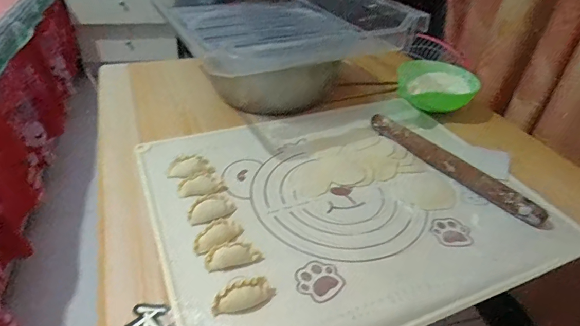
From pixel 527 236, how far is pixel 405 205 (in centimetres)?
14.9

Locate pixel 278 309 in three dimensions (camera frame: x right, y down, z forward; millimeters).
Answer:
(-11, 144, 385)

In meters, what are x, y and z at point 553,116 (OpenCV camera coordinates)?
(0.537, -0.094, 0.800)

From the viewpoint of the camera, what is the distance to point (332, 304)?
393mm

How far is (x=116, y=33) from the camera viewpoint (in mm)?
1857

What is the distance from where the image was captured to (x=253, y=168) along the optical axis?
563mm

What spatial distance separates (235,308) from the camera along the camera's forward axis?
378mm

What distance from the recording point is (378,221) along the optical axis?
0.486 m

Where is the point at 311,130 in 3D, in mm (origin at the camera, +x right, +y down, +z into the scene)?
(36, -54, 648)

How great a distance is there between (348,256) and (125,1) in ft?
5.768

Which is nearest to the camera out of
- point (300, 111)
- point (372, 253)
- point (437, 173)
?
point (372, 253)

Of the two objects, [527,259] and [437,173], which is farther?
[437,173]

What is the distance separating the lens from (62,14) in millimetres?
1655

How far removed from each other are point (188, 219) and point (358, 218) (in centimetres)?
20.8

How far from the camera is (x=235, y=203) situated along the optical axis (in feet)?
1.650

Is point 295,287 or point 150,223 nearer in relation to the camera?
point 295,287

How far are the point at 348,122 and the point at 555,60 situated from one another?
492mm

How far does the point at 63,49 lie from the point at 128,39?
369mm

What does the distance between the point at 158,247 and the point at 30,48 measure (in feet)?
3.822

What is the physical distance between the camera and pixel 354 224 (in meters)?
0.484

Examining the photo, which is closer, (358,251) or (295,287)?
(295,287)

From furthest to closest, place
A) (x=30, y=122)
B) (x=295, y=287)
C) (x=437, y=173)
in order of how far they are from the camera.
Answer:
(x=30, y=122) > (x=437, y=173) > (x=295, y=287)

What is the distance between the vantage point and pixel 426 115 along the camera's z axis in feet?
2.371
